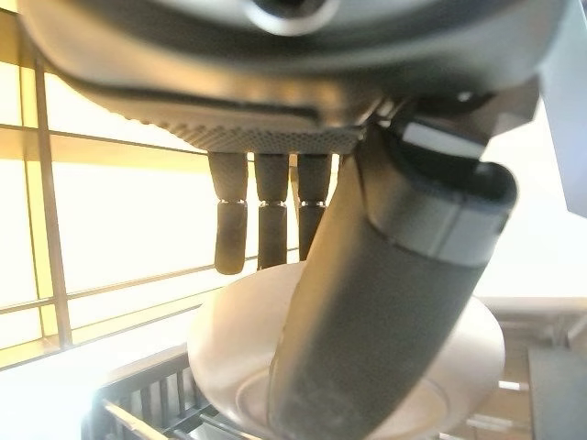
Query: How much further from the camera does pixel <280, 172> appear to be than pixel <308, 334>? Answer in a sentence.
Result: From the viewpoint, pixel <280, 172> is farther than pixel <308, 334> by approximately 2.5 inches.
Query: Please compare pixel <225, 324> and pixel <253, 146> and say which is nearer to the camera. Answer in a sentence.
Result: Of pixel <225, 324> and pixel <253, 146>, the camera is closer to pixel <253, 146>.
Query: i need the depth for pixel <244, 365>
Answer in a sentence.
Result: Pixel <244, 365> lies at roughly 4.2 inches from the camera.
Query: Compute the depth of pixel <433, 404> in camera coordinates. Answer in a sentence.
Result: The scene depth at pixel <433, 404> is 4.9 inches.
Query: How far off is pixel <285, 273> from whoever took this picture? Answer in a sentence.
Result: The camera is separated from pixel <285, 273> by 4.1 inches.
